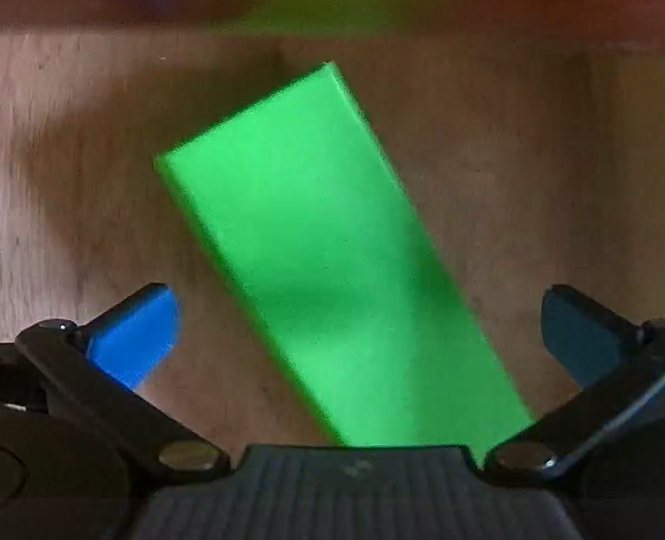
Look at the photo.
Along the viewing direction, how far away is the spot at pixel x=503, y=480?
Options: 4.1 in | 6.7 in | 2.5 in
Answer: 2.5 in
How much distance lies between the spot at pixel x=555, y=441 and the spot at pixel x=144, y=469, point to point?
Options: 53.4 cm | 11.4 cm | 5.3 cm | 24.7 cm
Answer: 5.3 cm
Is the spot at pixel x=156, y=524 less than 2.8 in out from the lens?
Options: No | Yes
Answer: Yes
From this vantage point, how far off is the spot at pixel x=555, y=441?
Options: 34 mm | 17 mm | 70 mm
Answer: 70 mm
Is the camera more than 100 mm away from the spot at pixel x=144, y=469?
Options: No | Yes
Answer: No
